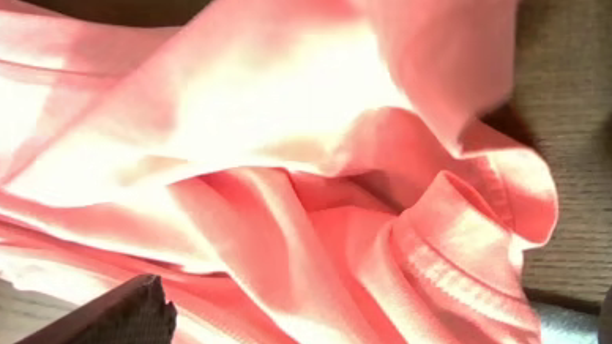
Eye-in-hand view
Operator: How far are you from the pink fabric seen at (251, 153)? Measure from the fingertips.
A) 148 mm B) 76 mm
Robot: B) 76 mm
